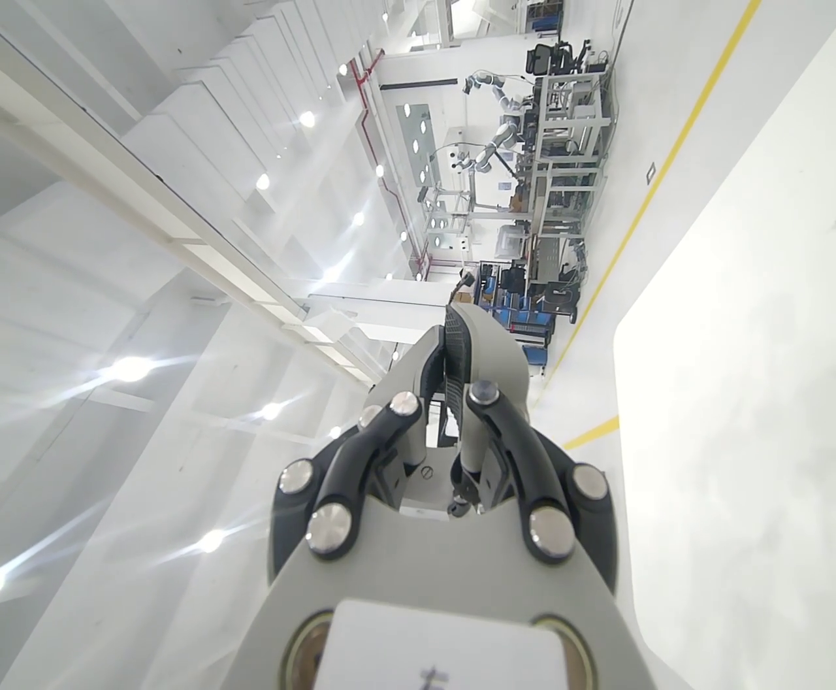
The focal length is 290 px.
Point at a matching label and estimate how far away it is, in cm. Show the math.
Pixel: (451, 643)
Endpoints: (325, 645), (562, 645)
Size in pixels = 562 - 325 = 237 px
True size ≈ 3.7 cm
Distance = focal length · true size / size in pixels = 290 · 3.7 / 237 = 4.5 cm
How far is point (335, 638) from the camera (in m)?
0.05
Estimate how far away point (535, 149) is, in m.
3.53
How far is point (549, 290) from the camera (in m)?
4.11
